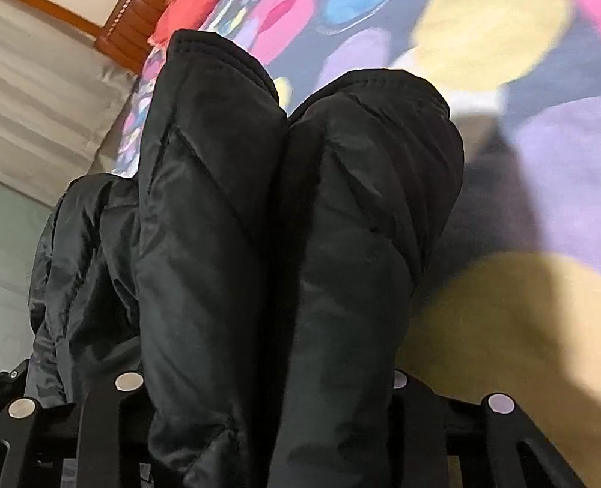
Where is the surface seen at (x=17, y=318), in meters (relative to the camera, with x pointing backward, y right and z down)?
(-1.745, -1.716, 0.497)

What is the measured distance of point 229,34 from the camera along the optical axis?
23.09 inches

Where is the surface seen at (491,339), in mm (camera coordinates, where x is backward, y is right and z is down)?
(-106, 62, 31)

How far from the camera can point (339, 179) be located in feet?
0.260

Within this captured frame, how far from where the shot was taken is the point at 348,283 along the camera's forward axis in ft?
0.235

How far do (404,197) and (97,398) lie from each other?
8.3 centimetres

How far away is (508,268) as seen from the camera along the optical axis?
4.31 inches

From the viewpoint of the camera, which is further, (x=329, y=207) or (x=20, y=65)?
(x=20, y=65)

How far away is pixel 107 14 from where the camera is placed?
1411 mm

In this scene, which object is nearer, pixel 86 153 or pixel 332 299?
pixel 332 299

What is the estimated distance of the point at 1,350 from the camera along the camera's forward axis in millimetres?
1576

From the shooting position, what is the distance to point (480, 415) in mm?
71

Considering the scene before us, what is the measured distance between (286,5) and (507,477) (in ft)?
1.600

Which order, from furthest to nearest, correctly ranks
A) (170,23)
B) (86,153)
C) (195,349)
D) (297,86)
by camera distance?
(86,153) > (170,23) > (297,86) > (195,349)

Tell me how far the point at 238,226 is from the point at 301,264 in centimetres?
1.5

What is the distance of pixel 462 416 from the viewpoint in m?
0.073

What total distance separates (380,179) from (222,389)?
0.178 ft

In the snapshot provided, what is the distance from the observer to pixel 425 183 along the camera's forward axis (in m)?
0.092

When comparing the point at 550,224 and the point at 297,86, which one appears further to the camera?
the point at 297,86

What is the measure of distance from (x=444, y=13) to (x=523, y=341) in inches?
6.92

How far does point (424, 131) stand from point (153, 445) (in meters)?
0.100

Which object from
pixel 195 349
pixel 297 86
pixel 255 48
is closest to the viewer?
pixel 195 349

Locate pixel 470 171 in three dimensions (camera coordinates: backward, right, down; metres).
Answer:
(-0.133, 0.068, -0.027)
